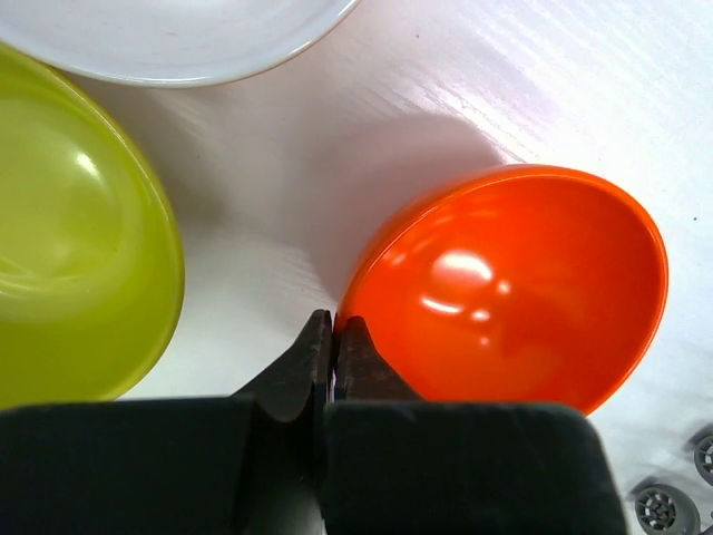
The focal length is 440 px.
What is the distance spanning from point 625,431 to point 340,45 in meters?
0.263

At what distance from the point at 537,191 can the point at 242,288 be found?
11.4cm

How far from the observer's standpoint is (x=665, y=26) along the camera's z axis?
0.156 m

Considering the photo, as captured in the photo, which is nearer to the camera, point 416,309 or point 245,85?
point 245,85

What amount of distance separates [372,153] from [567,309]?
9.5 cm

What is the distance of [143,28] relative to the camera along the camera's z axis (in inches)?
4.34

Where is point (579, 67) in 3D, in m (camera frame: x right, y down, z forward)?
(0.081, -0.076, 0.158)

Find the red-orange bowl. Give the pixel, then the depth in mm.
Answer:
(513, 290), 174 mm

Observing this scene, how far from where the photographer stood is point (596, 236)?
0.478 ft

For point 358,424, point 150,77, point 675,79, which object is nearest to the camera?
point 358,424

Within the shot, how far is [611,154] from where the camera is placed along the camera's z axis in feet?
0.577

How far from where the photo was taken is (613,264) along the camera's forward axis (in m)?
0.149

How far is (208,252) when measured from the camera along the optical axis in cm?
16.6

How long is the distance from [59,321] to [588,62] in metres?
0.214

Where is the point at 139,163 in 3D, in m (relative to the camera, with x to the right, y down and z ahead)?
(-0.051, -0.026, 0.100)

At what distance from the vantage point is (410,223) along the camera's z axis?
0.380ft

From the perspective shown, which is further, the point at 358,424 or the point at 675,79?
the point at 675,79

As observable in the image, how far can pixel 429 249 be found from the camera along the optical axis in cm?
16.4
